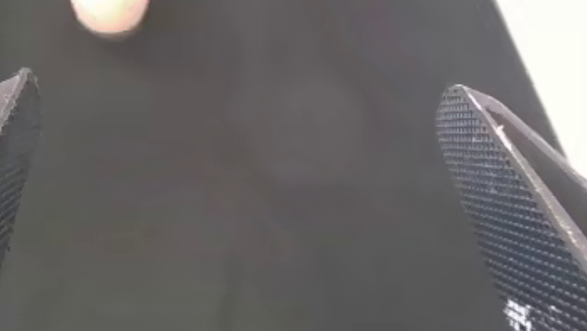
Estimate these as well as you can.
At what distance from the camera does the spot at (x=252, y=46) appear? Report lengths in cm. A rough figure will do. 44 cm
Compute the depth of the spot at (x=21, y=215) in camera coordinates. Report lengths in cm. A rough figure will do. 31 cm
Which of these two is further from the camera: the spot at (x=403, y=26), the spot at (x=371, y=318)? the spot at (x=403, y=26)
